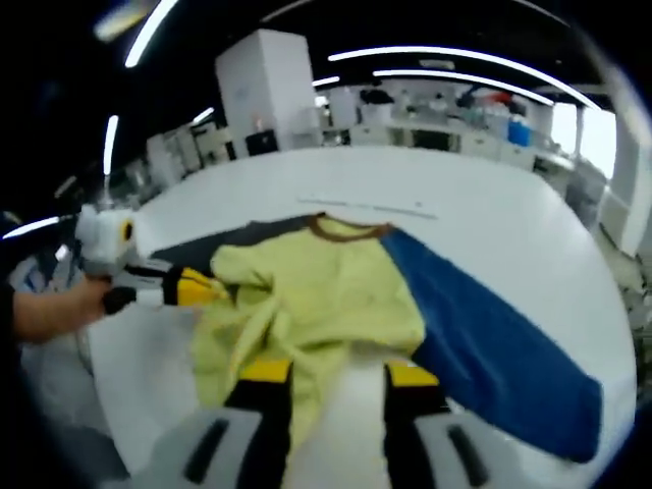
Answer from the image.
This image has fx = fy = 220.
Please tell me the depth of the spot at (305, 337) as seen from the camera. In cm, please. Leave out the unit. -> 17.1
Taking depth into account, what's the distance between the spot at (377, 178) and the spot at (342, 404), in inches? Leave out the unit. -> 19.9
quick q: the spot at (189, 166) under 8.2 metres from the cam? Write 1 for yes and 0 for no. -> 1
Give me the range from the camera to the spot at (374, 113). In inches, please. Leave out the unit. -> 73.0
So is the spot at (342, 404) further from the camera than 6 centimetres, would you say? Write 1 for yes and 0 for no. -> 1
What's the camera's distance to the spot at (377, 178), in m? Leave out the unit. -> 0.510
